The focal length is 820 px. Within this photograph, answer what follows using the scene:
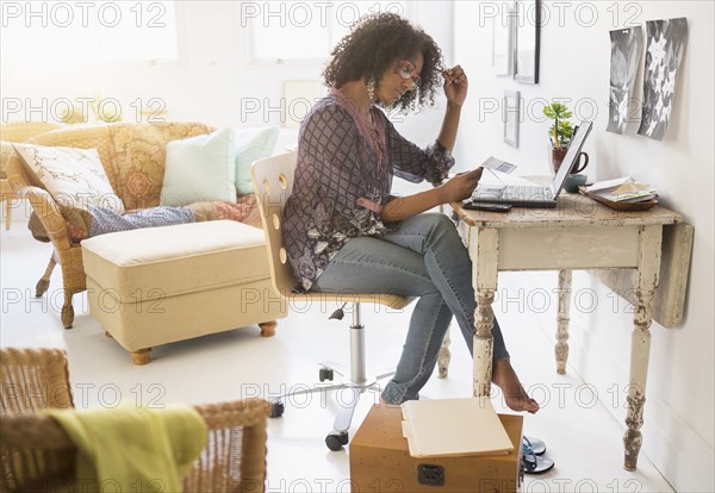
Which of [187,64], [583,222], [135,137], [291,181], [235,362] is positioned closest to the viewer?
[583,222]

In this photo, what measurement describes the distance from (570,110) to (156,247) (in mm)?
1701

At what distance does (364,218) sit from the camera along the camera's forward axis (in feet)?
7.79

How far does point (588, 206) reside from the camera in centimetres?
227

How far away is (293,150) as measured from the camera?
2.73 m

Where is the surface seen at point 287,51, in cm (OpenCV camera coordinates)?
(-55, -154, 652)

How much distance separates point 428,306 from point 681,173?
2.55 ft

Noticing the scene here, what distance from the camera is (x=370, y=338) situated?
353 centimetres

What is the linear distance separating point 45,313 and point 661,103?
297 cm

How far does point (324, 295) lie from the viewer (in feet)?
8.07

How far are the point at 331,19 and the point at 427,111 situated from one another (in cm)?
106

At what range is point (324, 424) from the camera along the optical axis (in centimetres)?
269

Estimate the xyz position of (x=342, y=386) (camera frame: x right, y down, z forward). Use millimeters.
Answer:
(-52, 488, 2871)

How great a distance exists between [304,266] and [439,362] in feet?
2.75

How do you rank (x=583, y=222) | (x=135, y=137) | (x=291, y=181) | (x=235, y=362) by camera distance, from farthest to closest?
(x=135, y=137)
(x=235, y=362)
(x=291, y=181)
(x=583, y=222)

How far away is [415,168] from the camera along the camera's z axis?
2.76 metres

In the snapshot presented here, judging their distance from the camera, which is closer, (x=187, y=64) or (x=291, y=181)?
(x=291, y=181)

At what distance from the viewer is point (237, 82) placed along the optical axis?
648cm

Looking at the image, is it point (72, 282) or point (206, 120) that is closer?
point (72, 282)

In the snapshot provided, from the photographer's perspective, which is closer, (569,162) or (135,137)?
(569,162)

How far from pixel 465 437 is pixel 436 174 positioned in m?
1.22

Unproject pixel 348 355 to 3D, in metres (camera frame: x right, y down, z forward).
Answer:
(-0.04, 0.44, 3.34)

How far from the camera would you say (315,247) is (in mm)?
2422
